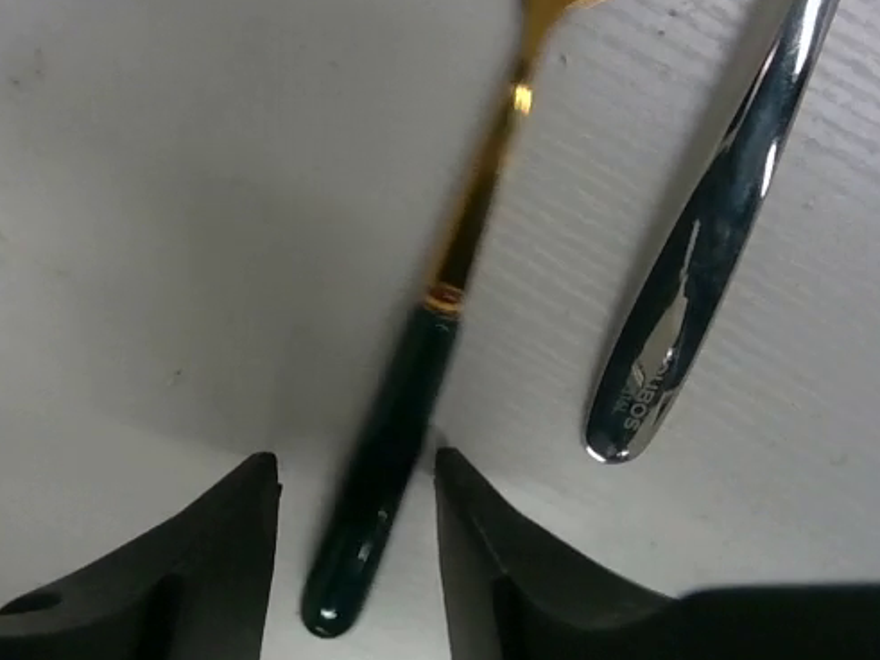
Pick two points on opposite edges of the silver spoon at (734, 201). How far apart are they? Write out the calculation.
Physical size: about 1.1 cm
Opposite edges: (697, 184), (758, 212)
Size in the image = sqrt((758 - 697)^2 + (212 - 184)^2) = 67 px
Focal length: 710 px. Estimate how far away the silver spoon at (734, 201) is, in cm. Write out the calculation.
Distance = focal length * physical size / size in the image = 710 * 1.1 / 67 = 11.7 cm
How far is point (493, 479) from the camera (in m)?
0.151
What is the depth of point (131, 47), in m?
0.122
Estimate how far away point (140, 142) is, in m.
0.129
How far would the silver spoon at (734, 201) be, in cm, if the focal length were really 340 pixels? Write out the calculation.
Distance = focal length * physical size / size in the image = 340 * 1.1 / 67 = 5.6 cm
